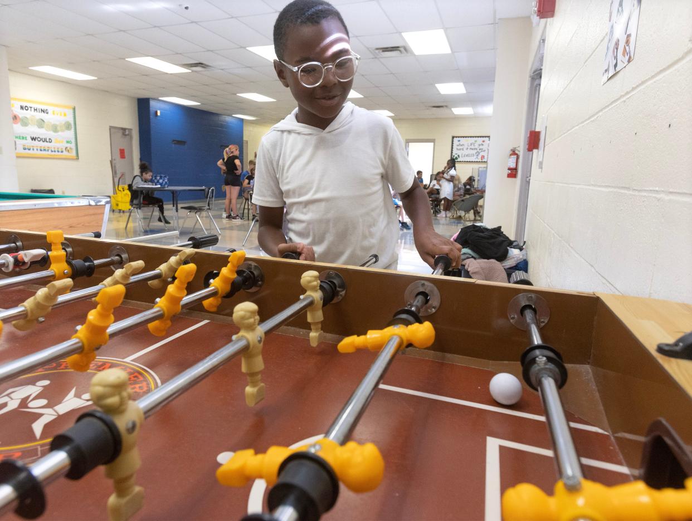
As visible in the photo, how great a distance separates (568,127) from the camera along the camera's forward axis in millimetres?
1878

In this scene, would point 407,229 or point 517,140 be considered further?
point 407,229

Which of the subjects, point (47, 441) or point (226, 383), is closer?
point (47, 441)

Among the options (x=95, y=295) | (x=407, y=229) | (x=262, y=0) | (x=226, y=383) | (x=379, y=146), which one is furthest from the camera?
(x=407, y=229)

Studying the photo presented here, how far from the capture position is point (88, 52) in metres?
6.56

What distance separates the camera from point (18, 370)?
53 cm

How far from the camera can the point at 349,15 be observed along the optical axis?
4785mm

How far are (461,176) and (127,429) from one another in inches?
539

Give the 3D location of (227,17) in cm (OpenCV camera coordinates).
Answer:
(-135, -278, 497)

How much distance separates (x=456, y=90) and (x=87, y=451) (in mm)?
9467

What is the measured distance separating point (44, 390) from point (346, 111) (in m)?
1.17

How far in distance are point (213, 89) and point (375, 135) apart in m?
8.71

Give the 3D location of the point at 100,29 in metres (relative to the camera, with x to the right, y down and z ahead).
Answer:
(-3.09, -2.91, 5.46)

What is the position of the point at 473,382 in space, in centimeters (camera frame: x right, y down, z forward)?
(22, 21, 75)

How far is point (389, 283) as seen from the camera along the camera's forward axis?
884 mm

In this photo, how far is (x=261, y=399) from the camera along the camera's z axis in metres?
0.67

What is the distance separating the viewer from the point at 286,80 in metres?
1.34

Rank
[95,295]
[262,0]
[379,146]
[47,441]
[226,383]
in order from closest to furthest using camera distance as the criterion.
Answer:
[47,441]
[226,383]
[95,295]
[379,146]
[262,0]

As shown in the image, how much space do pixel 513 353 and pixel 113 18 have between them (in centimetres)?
602

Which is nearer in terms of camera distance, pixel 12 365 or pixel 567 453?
pixel 567 453

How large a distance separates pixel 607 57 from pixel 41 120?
34.2ft

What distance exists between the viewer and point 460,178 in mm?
12414

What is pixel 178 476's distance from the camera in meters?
0.52
